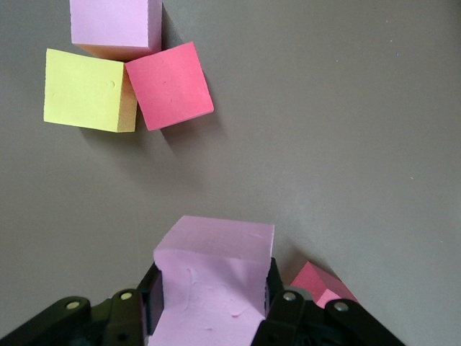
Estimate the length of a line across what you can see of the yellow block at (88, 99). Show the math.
Real size ~ 5.8 cm
Endpoints: (85, 126), (95, 57)
Apparent size = sqrt((95 - 85)**2 + (126 - 57)**2) = 70 px
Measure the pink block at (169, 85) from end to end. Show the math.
Real size ~ 5.9 cm
Endpoints: (159, 53), (181, 121)
Apparent size = sqrt((181 - 159)**2 + (121 - 53)**2) = 71 px
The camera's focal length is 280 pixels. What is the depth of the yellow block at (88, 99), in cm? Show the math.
Distance = focal length * real size / apparent size = 280 * 5.8 / 70 = 23.2 cm
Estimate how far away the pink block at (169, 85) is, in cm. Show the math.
Distance = focal length * real size / apparent size = 280 * 5.9 / 71 = 23.3 cm
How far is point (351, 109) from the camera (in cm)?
31.8
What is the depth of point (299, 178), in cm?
32.8
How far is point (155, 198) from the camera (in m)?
0.318
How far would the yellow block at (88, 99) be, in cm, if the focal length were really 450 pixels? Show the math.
Distance = focal length * real size / apparent size = 450 * 5.8 / 70 = 37.3 cm
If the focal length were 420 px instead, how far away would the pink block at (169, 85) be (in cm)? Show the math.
Distance = focal length * real size / apparent size = 420 * 5.9 / 71 = 34.9 cm
